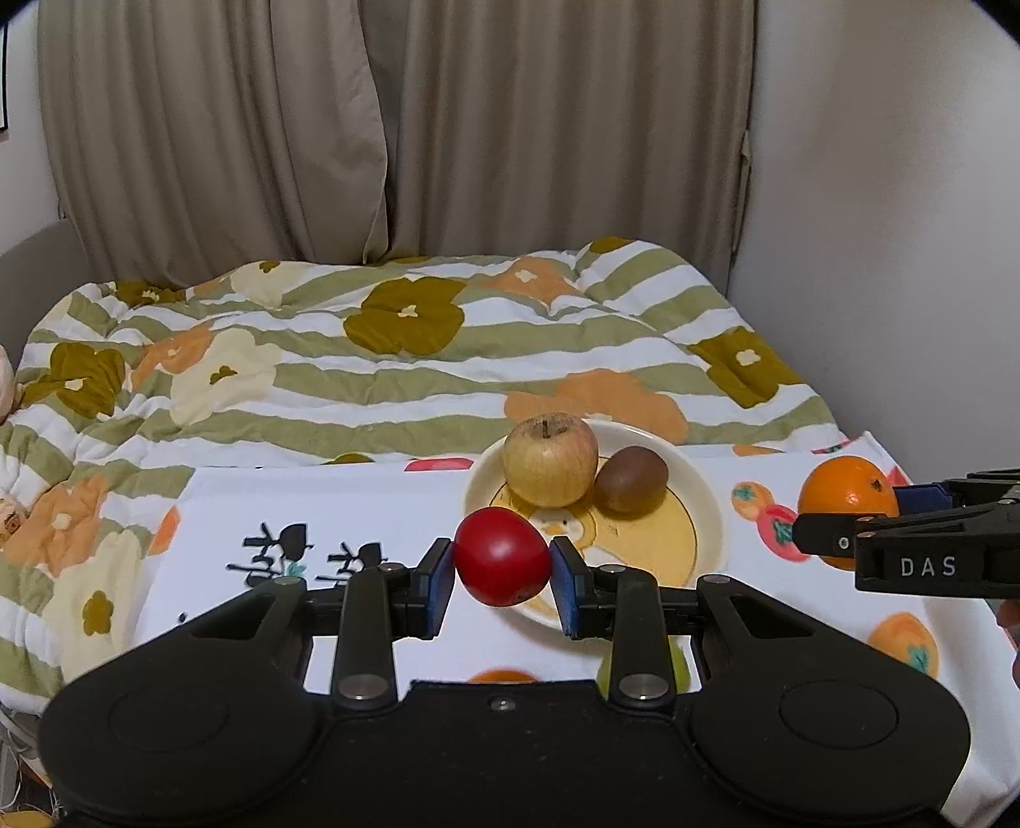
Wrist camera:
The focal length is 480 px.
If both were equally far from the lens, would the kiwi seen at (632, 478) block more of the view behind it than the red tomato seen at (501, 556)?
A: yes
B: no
A
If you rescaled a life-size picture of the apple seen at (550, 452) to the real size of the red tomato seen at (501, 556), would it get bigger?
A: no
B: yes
A
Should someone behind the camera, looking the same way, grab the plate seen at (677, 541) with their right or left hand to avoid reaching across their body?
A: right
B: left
A
